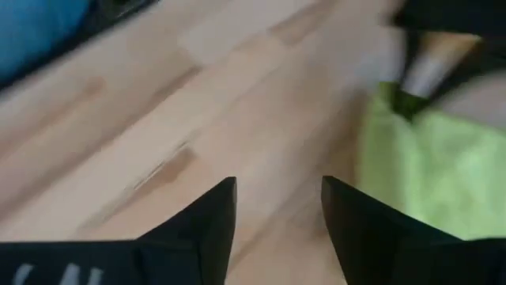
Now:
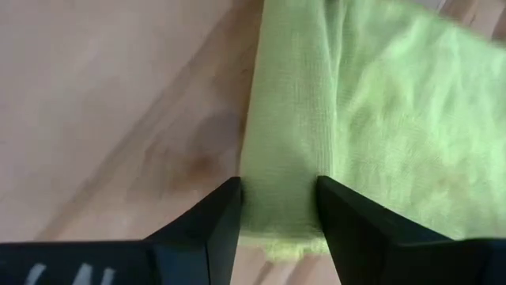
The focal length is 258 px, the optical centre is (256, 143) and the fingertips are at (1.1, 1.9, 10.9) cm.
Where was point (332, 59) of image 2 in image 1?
[416, 172]
